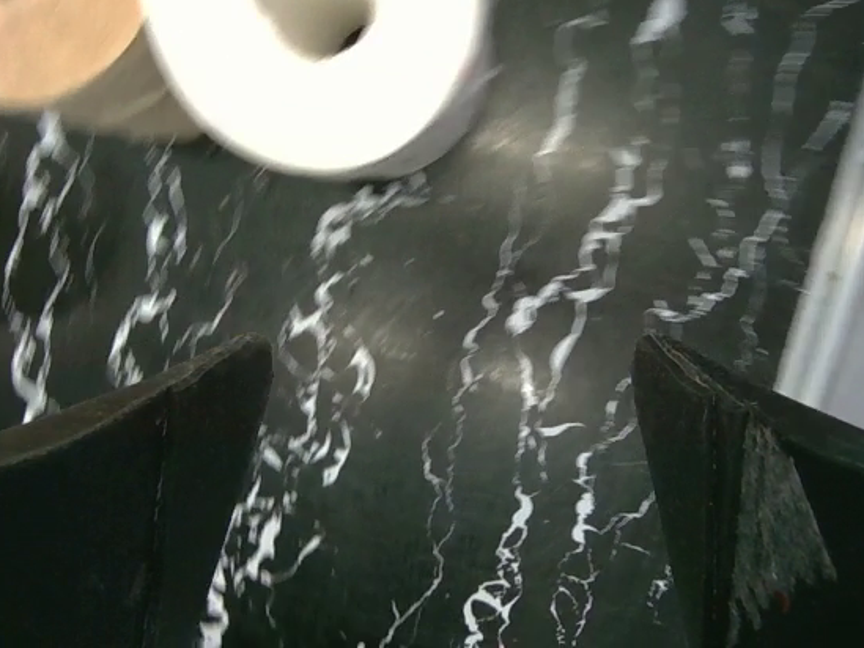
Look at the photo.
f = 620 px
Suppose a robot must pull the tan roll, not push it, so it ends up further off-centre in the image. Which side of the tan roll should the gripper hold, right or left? Left
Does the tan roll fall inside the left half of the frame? Yes
